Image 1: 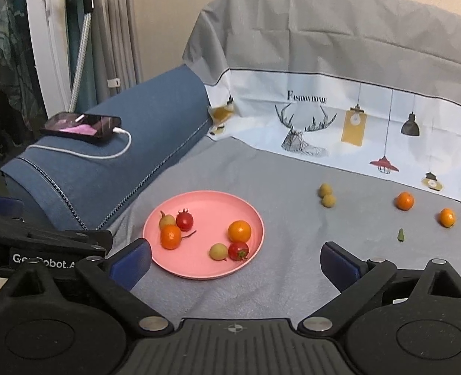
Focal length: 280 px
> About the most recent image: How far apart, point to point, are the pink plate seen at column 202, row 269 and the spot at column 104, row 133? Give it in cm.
27.1 cm.
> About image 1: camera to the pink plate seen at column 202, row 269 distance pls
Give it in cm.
40.8 cm.
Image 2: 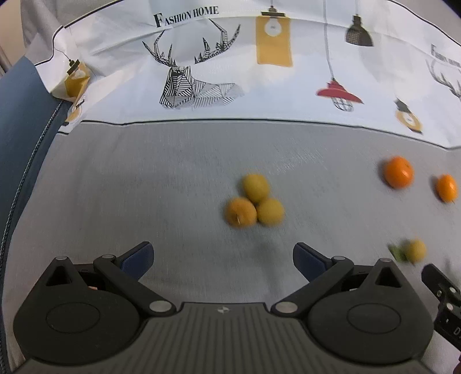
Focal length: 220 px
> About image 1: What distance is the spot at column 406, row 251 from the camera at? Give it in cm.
41.6 cm.
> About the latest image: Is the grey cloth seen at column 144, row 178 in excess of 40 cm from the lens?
No.
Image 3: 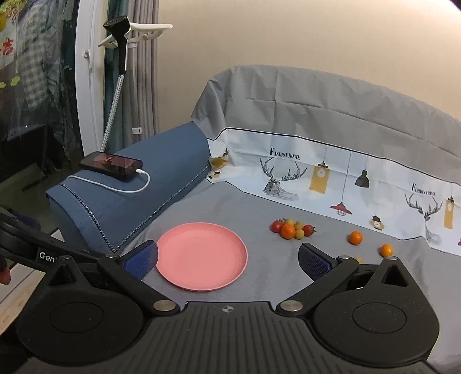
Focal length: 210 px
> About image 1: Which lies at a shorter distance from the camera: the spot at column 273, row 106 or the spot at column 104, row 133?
The spot at column 104, row 133.
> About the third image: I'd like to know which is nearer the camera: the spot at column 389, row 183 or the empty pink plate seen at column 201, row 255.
The empty pink plate seen at column 201, row 255.
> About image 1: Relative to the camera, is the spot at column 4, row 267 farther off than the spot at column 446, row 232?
No.
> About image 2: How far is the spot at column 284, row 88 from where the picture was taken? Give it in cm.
27.9 cm.
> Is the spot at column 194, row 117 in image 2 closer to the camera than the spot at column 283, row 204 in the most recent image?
Yes.
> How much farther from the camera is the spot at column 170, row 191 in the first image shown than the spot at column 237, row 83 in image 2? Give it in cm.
24.4 cm.
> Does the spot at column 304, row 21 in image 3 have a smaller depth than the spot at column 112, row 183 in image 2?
No.
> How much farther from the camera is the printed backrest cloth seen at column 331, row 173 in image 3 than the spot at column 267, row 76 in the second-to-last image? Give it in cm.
43.4 cm.
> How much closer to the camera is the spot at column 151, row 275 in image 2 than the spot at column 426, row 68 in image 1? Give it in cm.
40.0 cm.
